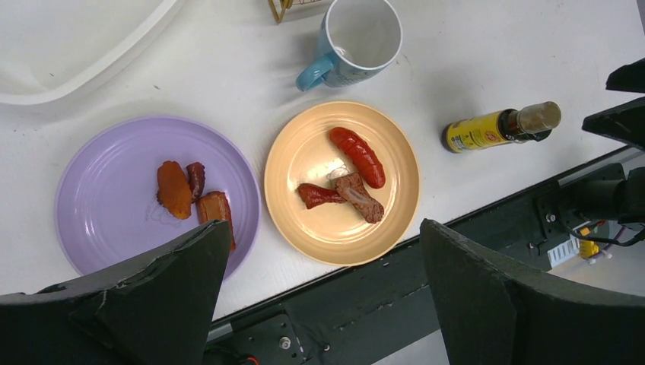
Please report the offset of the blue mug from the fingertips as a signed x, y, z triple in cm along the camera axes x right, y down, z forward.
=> (4.1, -19.4, 23.0)
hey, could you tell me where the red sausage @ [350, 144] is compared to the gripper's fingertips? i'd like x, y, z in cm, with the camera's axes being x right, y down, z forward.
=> (2.9, -6.9, 25.1)
